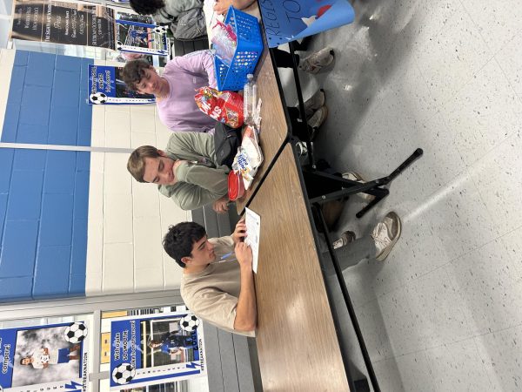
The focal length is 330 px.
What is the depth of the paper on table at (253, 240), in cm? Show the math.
Opposite edges: (253, 211), (253, 271)
Real span ≈ 32.1 cm
Apparent span = 271 - 211 = 60 px
Distance = focal length × real span / apparent span = 330 × 32.1 / 60 = 176.6 cm
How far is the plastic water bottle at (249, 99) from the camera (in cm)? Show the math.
Opposite edges: (249, 74), (251, 125)
Real span ≈ 27.4 cm
Apparent span = √((251 - 249)² + (125 - 74)²) = 51 px
Distance = focal length × real span / apparent span = 330 × 27.4 / 51 = 177.3 cm
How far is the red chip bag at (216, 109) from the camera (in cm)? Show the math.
Opposite edges: (194, 99), (243, 99)
Real span ≈ 26.4 cm
Apparent span = 243 - 194 = 49 px
Distance = focal length × real span / apparent span = 330 × 26.4 / 49 = 177.8 cm
